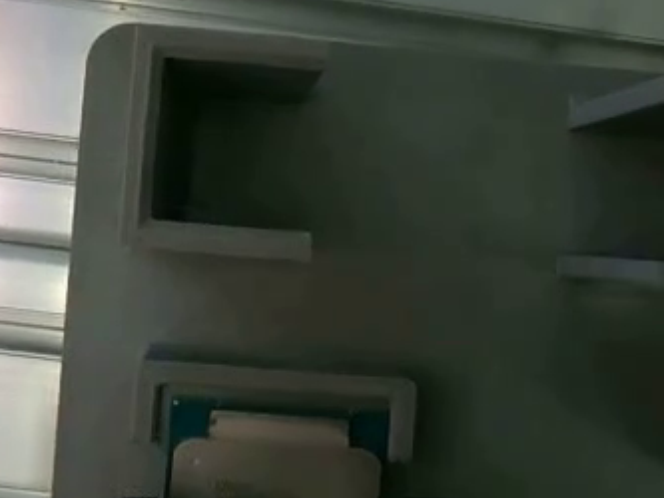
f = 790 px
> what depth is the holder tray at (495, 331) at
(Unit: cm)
18.1cm.
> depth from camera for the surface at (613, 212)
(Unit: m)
0.183m.
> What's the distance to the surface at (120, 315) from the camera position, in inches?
6.6in.
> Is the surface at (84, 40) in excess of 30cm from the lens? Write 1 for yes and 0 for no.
0
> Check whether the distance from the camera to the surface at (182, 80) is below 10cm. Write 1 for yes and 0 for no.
0
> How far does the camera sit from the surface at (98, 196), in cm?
16.6cm.
